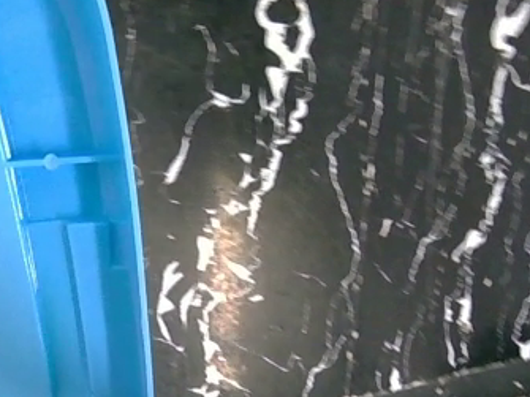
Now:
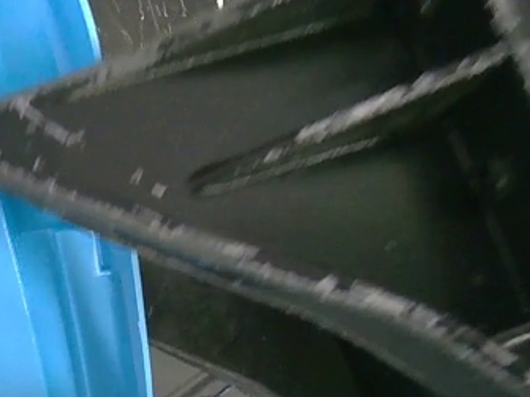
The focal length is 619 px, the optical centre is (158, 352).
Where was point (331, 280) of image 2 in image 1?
moved
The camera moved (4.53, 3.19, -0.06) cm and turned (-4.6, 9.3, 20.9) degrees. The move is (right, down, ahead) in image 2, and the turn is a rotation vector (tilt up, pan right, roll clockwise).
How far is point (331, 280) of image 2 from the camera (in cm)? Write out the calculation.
Same point in image 1: it moved, so can't triangulate
Depth: about 8.9 cm
